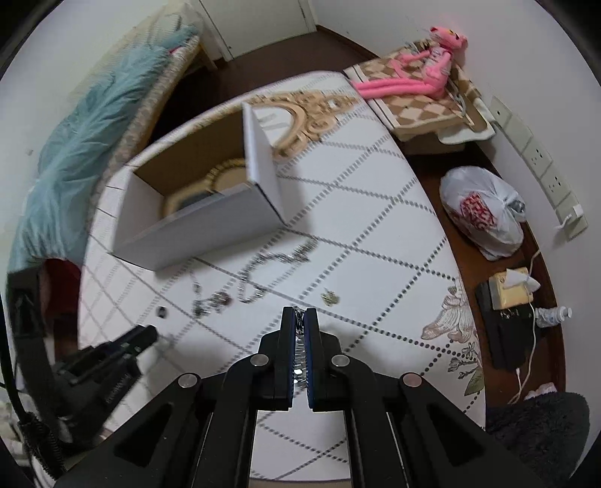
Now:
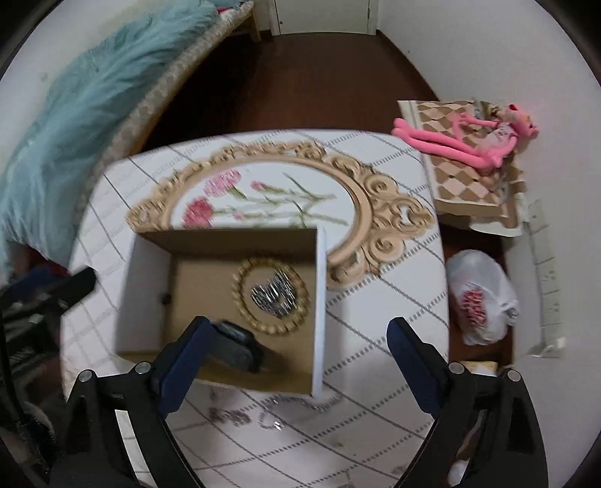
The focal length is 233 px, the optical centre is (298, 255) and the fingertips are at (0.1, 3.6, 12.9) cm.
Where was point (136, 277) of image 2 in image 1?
[129, 204]
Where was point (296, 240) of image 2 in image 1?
[234, 126]
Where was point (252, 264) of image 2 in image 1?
[219, 170]
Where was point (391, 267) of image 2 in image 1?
[329, 134]
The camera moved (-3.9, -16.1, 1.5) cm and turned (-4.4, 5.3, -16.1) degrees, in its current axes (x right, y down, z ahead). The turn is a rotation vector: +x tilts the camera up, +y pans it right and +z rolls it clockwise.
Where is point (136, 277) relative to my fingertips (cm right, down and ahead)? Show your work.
Match in image 1: (129, 204)
Lens distortion: too large to triangulate
Depth ≈ 18.3 cm
Right of the camera ≈ -15.6 cm
Down from the camera ≈ 2.2 cm
Offset = (right, down, depth) - fingertips = (-15.6, 2.2, 18.3) - (0.1, 3.6, 12.9) = (-15.7, -1.4, 5.4) cm
Between the fingers? no
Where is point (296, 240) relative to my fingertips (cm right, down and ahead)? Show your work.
Match in image 1: (234, 126)
Lens distortion: too large to triangulate
Depth ≈ 18.9 cm
Right of the camera = (x - centre x) * depth / focal length = (296 - 298) * 18.9 / 233 = -0.2 cm
Down from the camera = (y - centre y) * depth / focal length = (240 - 255) * 18.9 / 233 = -1.2 cm
Offset = (right, down, depth) - fingertips = (-0.2, -1.2, 18.9) - (0.1, 3.6, 12.9) = (-0.3, -4.8, 6.0) cm
Between the fingers? no
